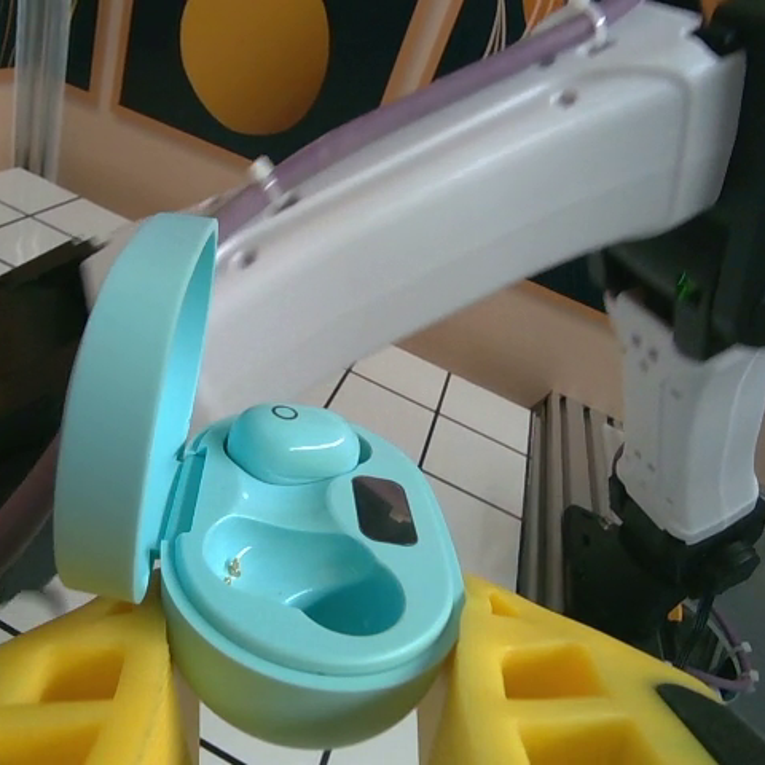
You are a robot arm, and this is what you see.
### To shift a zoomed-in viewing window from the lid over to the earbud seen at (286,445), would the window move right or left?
right

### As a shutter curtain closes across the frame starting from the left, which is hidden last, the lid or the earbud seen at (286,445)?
the earbud

